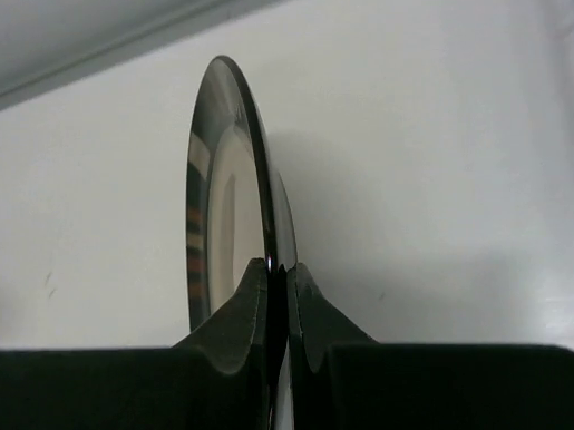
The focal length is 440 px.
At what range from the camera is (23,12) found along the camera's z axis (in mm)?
453

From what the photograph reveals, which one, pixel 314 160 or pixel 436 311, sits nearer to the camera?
pixel 436 311

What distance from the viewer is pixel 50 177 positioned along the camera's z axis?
461 millimetres

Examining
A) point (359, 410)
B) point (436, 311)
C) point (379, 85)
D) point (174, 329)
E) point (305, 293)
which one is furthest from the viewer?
point (174, 329)

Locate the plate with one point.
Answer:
(214, 179)

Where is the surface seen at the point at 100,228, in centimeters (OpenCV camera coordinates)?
(-17.6, 1.3, 41.3)

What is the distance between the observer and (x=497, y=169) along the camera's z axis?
0.269 m

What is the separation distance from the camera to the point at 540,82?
266mm

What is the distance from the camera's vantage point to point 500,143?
0.271 m

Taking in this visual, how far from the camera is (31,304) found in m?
0.437

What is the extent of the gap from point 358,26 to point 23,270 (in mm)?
403

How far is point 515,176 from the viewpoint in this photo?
0.264 metres

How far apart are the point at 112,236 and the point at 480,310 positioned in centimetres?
31.5

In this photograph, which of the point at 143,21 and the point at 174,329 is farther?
the point at 143,21

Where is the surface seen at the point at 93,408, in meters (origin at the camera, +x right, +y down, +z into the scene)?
(-0.014, 0.014, 0.031)

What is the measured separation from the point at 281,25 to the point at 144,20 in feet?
0.552

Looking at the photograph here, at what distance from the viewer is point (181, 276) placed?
362mm

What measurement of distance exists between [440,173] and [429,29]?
0.105 metres
